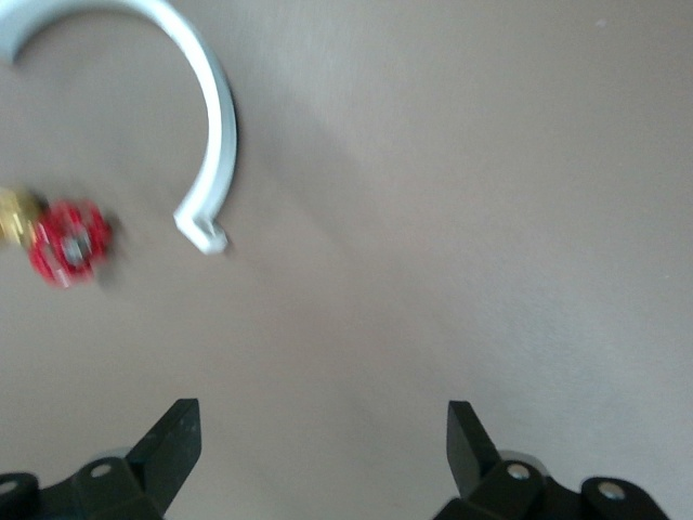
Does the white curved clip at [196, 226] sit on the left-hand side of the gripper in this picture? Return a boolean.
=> true
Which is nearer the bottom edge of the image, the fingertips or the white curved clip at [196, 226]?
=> the fingertips
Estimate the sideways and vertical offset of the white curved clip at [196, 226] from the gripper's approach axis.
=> 82 millimeters left / 77 millimeters up
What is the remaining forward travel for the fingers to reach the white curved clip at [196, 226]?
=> 94 millimeters
